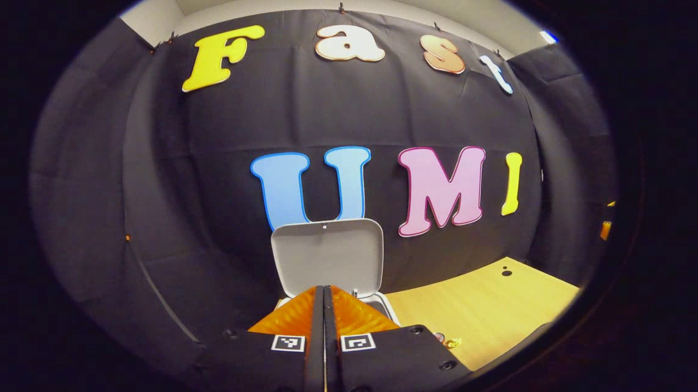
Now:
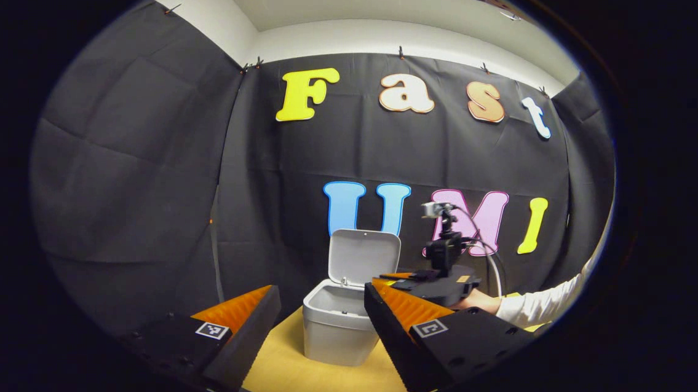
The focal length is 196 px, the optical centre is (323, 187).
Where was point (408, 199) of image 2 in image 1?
[368, 166]
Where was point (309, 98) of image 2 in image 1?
[225, 58]
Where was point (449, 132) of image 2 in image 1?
[408, 81]
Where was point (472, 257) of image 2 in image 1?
[456, 227]
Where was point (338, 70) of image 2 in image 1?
[264, 26]
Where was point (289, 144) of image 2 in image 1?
[199, 117]
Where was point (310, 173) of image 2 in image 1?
[230, 150]
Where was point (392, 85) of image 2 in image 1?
[330, 35]
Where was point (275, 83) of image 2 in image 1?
[185, 52]
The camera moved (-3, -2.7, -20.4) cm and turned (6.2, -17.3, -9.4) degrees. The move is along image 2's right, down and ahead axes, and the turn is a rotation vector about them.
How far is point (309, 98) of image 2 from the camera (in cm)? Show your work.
Same point in image 1: (225, 58)
Lens distortion: too large to triangulate
Depth ~ 80.1 cm
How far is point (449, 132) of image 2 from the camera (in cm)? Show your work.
Same point in image 1: (408, 81)
Lens distortion: too large to triangulate
Depth ~ 63.8 cm
